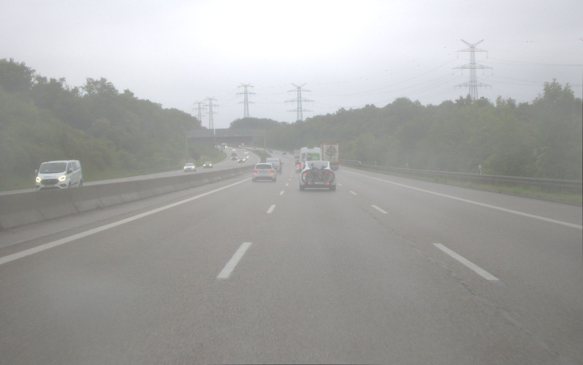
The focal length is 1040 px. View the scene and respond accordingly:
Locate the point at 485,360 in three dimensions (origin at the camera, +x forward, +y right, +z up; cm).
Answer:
(796, 150, -138)

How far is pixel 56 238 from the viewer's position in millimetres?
20407

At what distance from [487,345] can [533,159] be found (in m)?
56.8

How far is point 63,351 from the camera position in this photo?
841 centimetres

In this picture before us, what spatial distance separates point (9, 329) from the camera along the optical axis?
9434 mm

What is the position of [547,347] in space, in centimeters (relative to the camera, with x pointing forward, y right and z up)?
(869, 215, -140)

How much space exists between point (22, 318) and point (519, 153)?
60004 mm

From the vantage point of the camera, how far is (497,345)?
8.81 metres

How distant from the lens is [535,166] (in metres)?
62.8

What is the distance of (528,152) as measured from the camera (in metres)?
65.0

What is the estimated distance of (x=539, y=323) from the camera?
9.99 meters

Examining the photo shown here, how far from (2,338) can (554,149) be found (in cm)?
5739

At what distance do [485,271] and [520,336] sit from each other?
5.54 meters

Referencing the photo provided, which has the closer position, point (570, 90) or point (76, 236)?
point (76, 236)

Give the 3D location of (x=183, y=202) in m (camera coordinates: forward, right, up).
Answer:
(37.52, -3.83, -0.83)

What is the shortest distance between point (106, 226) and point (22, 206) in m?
2.18

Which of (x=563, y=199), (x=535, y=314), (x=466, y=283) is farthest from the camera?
(x=563, y=199)

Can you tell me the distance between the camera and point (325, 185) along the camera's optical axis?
5218 cm

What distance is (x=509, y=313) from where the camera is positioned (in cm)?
1069

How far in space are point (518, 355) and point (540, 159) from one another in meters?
56.7

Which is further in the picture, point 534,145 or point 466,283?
point 534,145

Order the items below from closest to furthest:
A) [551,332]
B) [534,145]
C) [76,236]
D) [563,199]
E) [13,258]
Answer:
[551,332], [13,258], [76,236], [563,199], [534,145]
